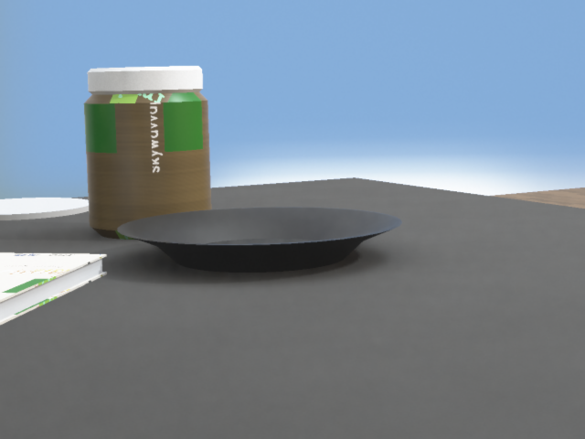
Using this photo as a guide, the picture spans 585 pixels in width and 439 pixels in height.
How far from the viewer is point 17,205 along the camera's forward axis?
0.791m

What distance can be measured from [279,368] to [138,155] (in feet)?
0.980

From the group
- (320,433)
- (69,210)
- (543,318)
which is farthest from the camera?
(69,210)

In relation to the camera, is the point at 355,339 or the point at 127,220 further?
the point at 127,220

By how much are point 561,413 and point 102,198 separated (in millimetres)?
390

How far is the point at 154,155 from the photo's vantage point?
2.039ft

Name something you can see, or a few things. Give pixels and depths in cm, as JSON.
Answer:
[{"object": "plate", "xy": [259, 232], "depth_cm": 60.3}]

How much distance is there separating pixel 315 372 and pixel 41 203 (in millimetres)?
500

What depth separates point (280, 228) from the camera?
60.5 cm

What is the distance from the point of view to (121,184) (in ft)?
2.050

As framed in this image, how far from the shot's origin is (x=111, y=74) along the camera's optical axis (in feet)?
2.038

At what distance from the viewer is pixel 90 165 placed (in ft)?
2.096

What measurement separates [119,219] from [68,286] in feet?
0.490

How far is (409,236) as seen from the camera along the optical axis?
2.041ft

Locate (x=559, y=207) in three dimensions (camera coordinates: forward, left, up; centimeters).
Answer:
(74.1, -18.0, 0.8)

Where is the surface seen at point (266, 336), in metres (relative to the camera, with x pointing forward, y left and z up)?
(0.389, 0.009, -0.041)

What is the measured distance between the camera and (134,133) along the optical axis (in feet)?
2.032

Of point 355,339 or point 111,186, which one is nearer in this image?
point 355,339
